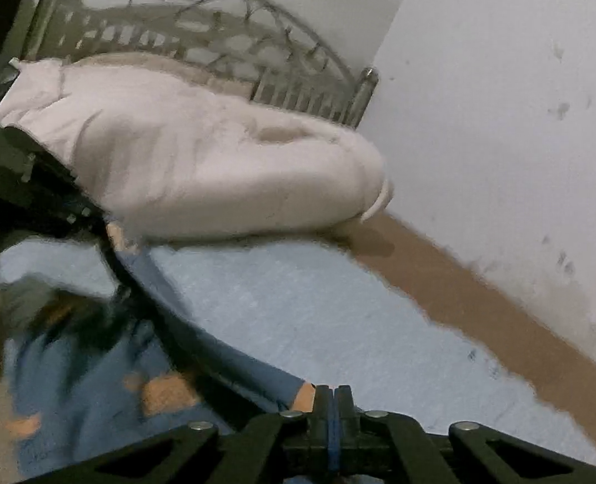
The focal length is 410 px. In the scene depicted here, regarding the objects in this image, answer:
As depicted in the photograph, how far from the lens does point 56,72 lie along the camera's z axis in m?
0.901

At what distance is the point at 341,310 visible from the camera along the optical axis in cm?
62.8

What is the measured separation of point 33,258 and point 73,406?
0.242m

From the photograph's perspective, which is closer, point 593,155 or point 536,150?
point 593,155

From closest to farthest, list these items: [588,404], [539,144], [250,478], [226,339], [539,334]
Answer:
[250,478] < [226,339] < [588,404] < [539,334] < [539,144]

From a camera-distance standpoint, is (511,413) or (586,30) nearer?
(511,413)

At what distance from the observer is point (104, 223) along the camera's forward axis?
336 mm

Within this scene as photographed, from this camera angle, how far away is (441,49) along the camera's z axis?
1.652 metres

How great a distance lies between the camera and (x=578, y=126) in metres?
1.191

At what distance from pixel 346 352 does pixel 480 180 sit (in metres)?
1.227

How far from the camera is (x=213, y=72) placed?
4.969ft

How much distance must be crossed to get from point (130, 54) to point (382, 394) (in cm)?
133.1

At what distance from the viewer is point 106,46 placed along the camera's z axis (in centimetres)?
121.8

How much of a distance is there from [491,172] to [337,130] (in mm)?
758

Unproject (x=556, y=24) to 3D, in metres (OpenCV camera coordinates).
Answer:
(0.977, -0.907, 1.243)

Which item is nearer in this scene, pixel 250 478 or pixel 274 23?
pixel 250 478

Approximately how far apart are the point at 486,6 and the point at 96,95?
1671mm

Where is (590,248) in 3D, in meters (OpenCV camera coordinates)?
(0.972, -0.007, 1.141)

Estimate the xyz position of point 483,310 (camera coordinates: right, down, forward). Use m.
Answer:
(0.519, 0.184, 1.071)

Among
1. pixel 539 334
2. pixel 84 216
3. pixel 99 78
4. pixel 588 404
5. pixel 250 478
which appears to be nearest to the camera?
pixel 250 478

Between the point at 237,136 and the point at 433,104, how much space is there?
3.319 feet

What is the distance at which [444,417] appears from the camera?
446 millimetres

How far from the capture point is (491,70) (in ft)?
4.809
